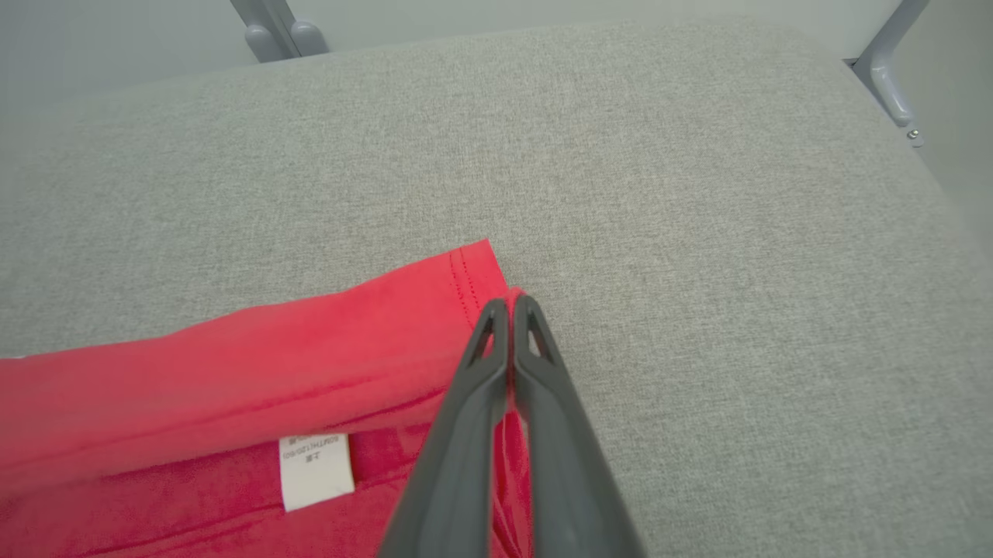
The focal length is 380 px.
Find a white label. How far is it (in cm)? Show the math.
Position in the image: (313, 472)
Edge pixels: (280, 475), (350, 466)
Size in the image = √((350 - 280)² + (475 - 466)²) = 71 px
Real size ≈ 2.8 cm
Distance from the camera = focal length · real size / size in the image = 380 · 2.8 / 71 = 15.0 cm
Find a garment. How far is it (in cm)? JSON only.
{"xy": [233, 371], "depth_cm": 16.0}
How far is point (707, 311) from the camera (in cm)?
18.0
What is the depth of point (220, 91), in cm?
27.0
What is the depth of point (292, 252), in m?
0.198
